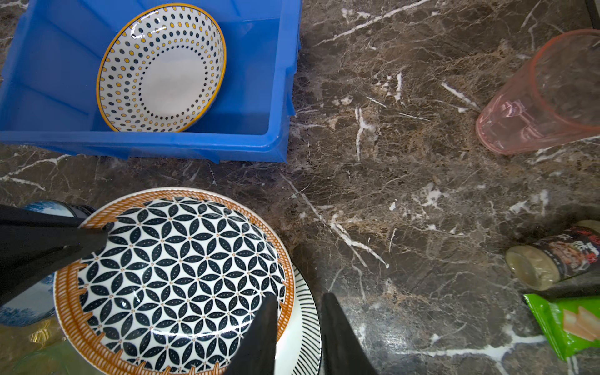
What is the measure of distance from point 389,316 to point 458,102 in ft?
0.859

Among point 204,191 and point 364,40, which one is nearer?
point 204,191

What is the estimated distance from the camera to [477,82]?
270 millimetres

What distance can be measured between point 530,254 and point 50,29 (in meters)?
0.622

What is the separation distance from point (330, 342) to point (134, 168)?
14.89 inches

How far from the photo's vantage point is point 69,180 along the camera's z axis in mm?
342

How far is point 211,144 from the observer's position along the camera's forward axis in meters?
0.203

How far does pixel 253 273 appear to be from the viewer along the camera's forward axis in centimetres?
21.4

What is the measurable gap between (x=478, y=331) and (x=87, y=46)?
631 mm

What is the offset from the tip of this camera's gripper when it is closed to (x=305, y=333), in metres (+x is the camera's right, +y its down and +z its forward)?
(0.007, 0.098, 0.131)

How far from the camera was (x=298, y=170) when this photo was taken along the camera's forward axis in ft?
0.939

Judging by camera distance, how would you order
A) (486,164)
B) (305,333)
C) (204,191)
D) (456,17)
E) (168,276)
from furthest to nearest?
(456,17) > (486,164) > (305,333) > (168,276) > (204,191)

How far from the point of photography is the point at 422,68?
28.4 centimetres

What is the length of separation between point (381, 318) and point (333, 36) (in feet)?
1.179

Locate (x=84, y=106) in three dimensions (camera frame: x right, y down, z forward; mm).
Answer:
(-331, -113, 322)

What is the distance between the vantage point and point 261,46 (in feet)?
1.053

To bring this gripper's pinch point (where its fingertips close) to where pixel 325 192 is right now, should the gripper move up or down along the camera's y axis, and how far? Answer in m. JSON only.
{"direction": "up", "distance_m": 0.042}

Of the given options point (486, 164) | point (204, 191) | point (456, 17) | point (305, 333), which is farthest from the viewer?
point (456, 17)

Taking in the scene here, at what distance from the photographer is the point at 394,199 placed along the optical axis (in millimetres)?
261

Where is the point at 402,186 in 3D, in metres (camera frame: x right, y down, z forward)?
(0.127, 0.001, 0.262)

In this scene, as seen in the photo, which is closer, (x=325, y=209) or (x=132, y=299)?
(x=132, y=299)

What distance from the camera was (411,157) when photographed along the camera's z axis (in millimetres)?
267

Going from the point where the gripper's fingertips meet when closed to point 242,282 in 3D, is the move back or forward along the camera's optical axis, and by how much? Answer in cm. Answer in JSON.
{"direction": "forward", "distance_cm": 11.9}

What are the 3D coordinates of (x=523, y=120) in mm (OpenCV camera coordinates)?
(201, -55, 189)

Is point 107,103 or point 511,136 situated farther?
point 107,103

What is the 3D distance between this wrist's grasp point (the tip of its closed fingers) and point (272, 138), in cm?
13.7

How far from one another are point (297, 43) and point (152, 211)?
20.5cm
